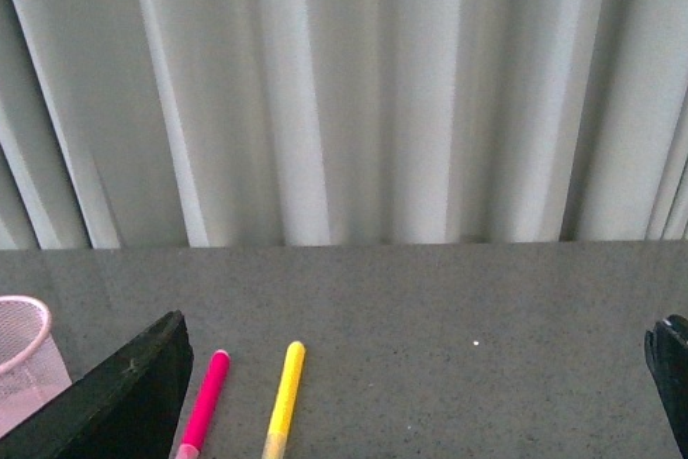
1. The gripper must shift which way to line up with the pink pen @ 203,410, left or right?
left
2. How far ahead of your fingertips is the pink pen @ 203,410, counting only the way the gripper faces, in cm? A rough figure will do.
22
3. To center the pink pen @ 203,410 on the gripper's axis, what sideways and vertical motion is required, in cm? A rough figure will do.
14 to the left; 29 down
